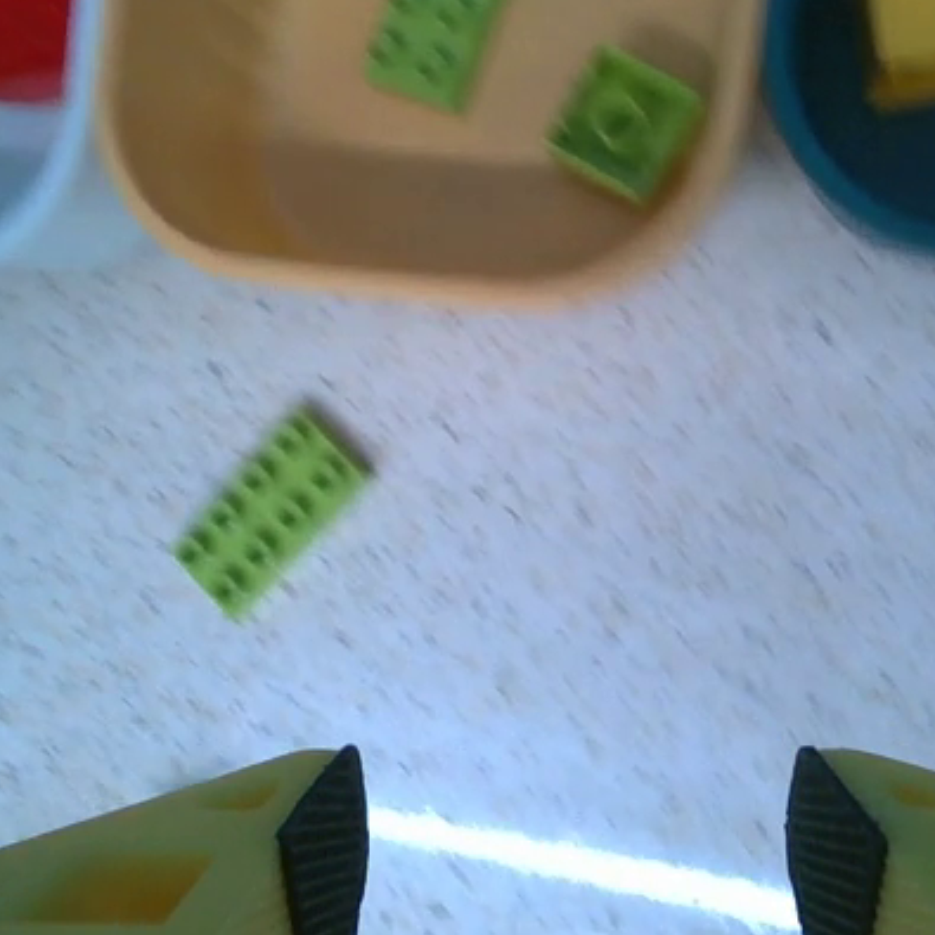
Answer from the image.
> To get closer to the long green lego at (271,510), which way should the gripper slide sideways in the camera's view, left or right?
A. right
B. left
B
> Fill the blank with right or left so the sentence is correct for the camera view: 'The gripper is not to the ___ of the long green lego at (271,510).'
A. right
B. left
B
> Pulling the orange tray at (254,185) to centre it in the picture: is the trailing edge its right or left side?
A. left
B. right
A
